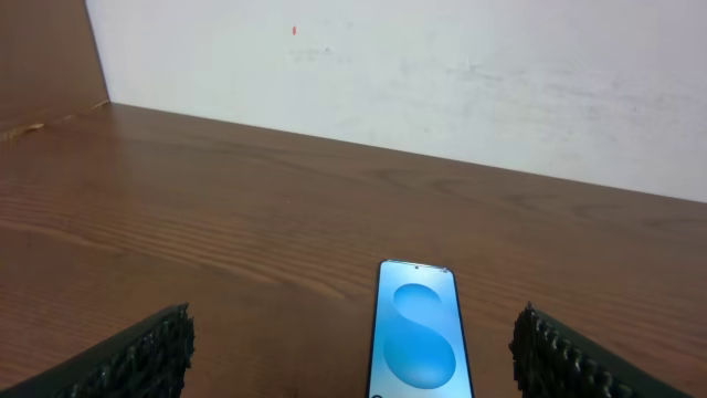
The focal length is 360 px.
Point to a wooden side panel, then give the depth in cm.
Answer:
(45, 55), 53.7 cm

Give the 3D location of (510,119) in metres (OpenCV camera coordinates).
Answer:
(0.244, -0.125, 0.563)

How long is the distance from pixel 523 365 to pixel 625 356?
0.295 m

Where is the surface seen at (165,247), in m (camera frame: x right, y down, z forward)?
(-0.190, 0.047, 0.354)

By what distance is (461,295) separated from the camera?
34.2 cm

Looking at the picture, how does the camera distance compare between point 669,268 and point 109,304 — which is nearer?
point 109,304

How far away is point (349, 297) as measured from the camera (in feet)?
1.066

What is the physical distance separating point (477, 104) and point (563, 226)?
0.725ft

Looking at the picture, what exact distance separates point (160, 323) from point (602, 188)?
26.40 inches

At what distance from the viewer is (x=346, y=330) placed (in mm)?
294

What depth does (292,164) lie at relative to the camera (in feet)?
1.752

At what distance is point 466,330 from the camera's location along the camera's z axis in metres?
0.308

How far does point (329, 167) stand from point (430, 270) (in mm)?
244

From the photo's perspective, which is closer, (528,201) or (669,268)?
(669,268)

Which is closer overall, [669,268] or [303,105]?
[669,268]

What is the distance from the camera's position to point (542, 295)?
13.92 inches

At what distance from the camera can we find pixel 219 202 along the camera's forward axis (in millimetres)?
429

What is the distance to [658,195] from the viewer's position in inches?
23.04
